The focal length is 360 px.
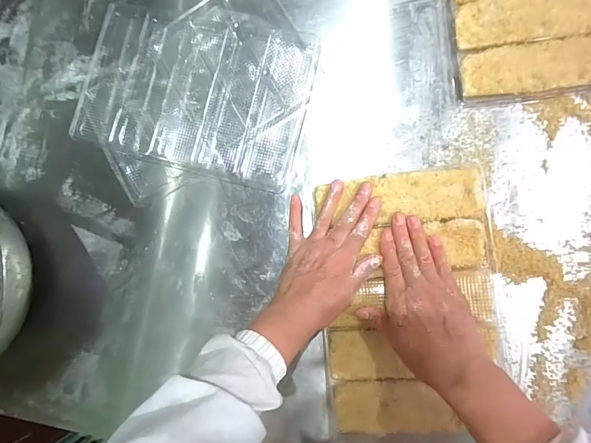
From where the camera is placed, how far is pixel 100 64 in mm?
522

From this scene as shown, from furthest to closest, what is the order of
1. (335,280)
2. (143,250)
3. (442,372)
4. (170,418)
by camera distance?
1. (143,250)
2. (335,280)
3. (442,372)
4. (170,418)

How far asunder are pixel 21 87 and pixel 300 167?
0.45 m

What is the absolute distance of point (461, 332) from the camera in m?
0.35

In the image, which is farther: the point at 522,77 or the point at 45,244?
the point at 45,244

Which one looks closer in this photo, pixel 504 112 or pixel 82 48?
pixel 504 112

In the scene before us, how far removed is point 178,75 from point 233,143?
12.3 centimetres

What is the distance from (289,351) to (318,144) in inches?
10.27

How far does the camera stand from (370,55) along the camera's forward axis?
1.556 ft

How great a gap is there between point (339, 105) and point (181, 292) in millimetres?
328

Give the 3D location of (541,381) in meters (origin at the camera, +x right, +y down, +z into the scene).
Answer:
(0.280, 0.182, 0.410)

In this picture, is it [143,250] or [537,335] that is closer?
[537,335]

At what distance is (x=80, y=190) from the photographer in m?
0.53

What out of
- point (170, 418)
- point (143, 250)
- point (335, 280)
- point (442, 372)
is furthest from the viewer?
point (143, 250)

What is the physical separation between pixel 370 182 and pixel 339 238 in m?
0.08

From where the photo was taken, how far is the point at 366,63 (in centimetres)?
47.4

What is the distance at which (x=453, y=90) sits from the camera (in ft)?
1.49

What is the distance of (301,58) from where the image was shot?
1.553 ft

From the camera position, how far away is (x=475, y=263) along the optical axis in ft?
1.33

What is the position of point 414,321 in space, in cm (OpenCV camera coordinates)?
(12.0, 10.1, 36.2)

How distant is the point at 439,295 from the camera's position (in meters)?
0.37

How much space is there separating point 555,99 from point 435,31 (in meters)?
0.17

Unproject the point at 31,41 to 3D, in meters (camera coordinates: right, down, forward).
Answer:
(-0.402, -0.274, 0.549)
